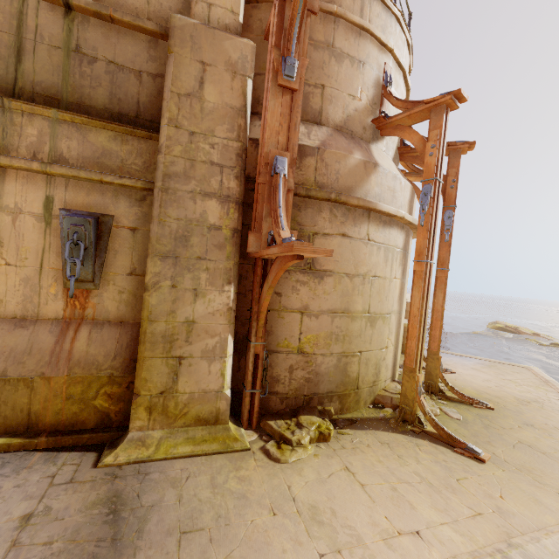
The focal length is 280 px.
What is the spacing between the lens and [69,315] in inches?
136

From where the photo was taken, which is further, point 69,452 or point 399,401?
point 399,401

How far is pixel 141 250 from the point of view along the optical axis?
369cm

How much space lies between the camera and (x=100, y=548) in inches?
80.3

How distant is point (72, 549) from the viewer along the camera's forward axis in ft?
6.61

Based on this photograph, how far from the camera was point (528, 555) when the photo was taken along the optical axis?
2262 mm

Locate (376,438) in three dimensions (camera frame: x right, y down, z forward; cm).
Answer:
(132, 218, 382)

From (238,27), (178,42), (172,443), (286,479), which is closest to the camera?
(286,479)

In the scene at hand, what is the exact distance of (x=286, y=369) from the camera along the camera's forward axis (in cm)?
408

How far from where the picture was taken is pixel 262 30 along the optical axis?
4340 millimetres

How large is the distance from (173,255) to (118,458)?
7.34ft

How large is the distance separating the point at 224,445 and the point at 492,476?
3.15m

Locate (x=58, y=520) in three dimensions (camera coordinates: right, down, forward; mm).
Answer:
(-1765, 1919, 2229)

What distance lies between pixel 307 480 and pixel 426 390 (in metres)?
3.75

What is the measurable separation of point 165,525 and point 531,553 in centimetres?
300

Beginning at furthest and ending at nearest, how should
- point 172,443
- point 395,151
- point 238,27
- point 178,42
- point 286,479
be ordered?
point 395,151
point 238,27
point 178,42
point 172,443
point 286,479

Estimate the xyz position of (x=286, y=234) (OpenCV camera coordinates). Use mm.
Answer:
(70, -480, 2980)

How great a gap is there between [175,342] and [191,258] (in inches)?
40.7

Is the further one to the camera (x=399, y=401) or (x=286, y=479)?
(x=399, y=401)

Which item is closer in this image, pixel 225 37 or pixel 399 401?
pixel 225 37

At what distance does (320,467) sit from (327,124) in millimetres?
4809

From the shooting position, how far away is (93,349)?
337 centimetres

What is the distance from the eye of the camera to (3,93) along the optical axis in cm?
331
